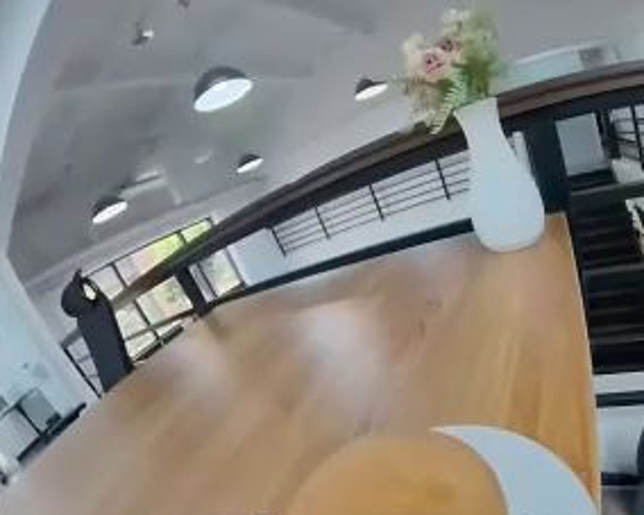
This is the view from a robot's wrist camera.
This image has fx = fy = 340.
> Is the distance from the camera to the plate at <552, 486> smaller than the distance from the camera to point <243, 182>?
Yes
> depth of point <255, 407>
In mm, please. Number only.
364
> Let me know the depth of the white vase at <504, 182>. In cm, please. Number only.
43.6
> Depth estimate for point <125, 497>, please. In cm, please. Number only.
30.6
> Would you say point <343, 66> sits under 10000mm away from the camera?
Yes
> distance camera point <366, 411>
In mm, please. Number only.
259
